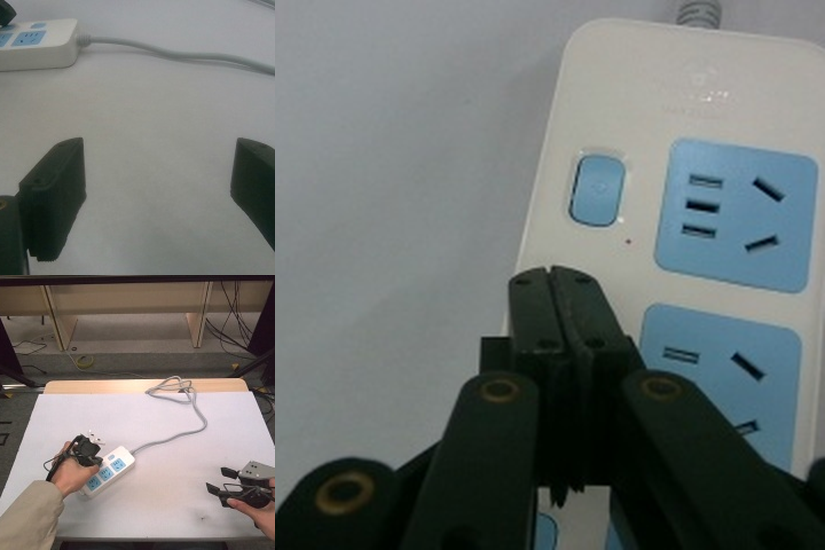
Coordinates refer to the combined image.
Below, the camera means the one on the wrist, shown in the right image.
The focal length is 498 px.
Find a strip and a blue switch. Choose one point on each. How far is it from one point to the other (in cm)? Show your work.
Strip: at (714, 104), depth ≈ 12.4 cm
Blue switch: at (596, 188), depth ≈ 12.2 cm
Difference across the image ≈ 3.7 cm
Depth difference = 12.4 − 12.2 = 0.2 cm
Total distance = √(difference across the image² + depth difference²) = √(3.7² + 0.2²) = 3.7 cm
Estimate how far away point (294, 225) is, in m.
0.159
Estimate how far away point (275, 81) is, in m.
0.174
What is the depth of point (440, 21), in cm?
17.4
